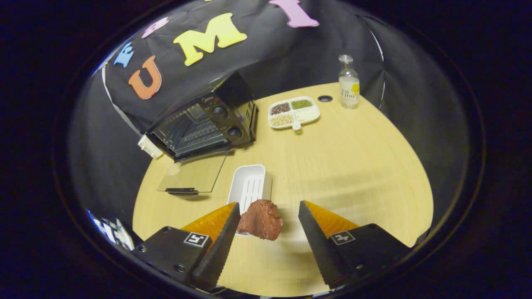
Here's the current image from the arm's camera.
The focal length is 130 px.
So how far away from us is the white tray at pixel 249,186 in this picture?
27.4 centimeters.
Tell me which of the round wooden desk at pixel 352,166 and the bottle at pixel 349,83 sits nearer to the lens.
The round wooden desk.
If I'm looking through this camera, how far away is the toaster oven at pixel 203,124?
49.7 centimeters.
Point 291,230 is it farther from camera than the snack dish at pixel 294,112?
Nope.
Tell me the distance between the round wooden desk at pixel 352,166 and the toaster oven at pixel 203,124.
54.2 centimeters.
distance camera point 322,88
49.1 centimeters.
